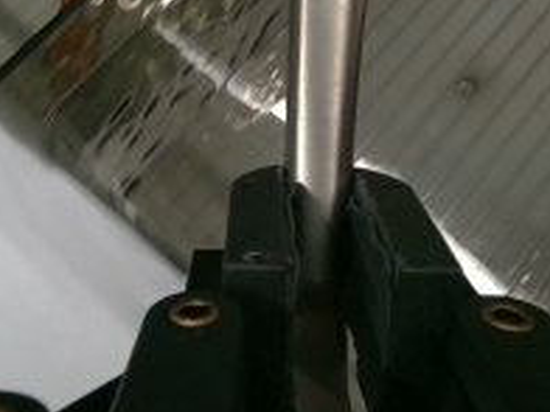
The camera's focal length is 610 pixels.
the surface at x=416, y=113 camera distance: 24.2 centimeters
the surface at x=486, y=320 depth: 6.9 centimeters
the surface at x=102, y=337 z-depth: 22.2 centimeters
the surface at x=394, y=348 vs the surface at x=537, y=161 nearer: the surface at x=394, y=348
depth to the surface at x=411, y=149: 23.9 centimeters
